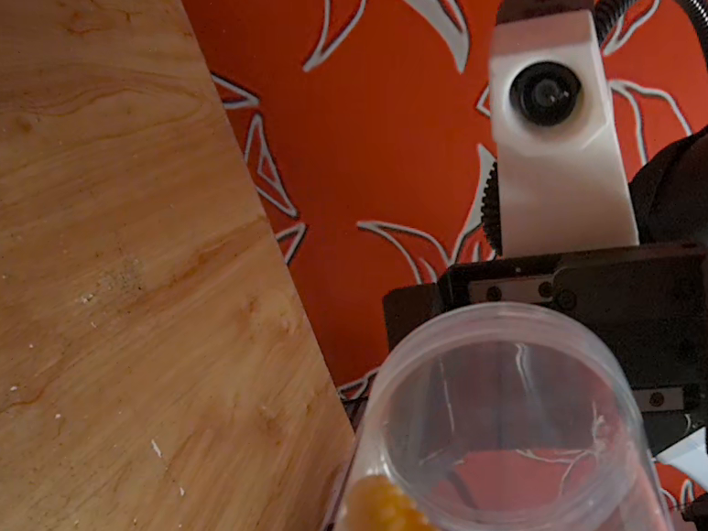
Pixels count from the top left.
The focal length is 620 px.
pixel 528,139 depth: 8.2 inches
lens-to-pixel 458,11 distance: 26.3 inches
more distant: pixel 160,326 or pixel 20,491: pixel 160,326
pixel 473,43 distance to camera: 26.5 inches
camera range to pixel 369,91: 28.1 inches
direct distance pixel 20,491–pixel 528,139: 11.2 inches
pixel 70,119 depth estimate: 17.7 inches
